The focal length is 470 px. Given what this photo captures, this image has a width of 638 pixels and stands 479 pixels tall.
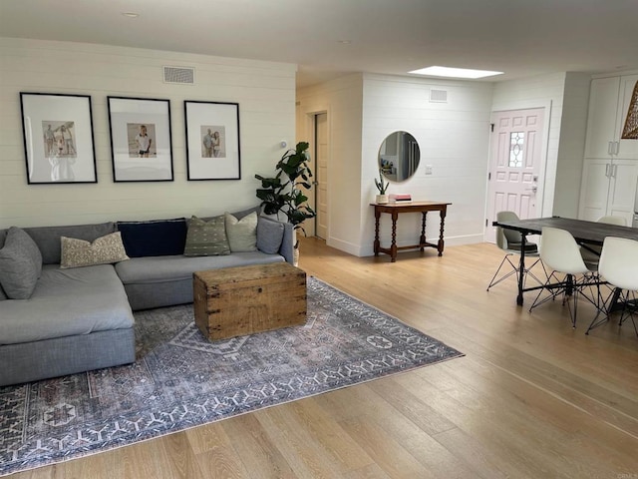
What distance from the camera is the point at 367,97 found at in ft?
21.1

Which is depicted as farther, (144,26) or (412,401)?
(144,26)

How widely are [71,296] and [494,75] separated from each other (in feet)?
19.3

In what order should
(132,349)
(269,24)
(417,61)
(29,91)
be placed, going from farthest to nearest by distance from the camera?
(417,61) > (29,91) > (269,24) > (132,349)

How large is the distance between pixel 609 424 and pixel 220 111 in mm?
4694

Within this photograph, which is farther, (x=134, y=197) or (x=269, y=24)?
(x=134, y=197)

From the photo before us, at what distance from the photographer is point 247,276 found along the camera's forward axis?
3.78 meters

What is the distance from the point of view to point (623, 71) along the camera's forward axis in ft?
19.7

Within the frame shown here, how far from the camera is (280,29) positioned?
4.03 metres

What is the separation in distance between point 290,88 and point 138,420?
435 centimetres

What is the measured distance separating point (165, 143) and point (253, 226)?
1.37 meters

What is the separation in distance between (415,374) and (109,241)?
3.13 m

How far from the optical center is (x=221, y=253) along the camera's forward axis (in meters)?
4.85

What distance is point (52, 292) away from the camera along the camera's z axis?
3.55m

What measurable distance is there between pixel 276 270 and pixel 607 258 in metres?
2.66

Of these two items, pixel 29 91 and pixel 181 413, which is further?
pixel 29 91

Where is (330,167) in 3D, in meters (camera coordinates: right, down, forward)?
(0.18, -1.12, 7.33)

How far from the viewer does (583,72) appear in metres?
6.21

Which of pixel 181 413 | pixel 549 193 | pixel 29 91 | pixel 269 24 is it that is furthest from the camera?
pixel 549 193

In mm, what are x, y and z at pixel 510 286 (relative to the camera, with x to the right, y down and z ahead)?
(2151, 531, 5289)

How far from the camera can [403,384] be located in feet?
9.96

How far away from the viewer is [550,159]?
256 inches

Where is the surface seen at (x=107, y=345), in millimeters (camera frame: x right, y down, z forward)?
(-1430, 716, 3184)
